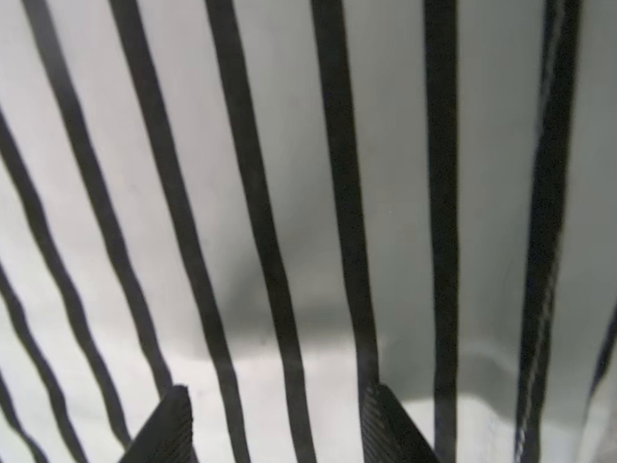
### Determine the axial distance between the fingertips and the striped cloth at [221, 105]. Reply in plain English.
The along-axis distance from the fingertips to the striped cloth at [221, 105] works out to 0.7 in.

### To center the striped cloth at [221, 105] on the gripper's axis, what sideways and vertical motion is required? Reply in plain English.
To line the gripper up with the striped cloth at [221, 105] in its own frame, it should move 0.4 in left and 2.5 in up.

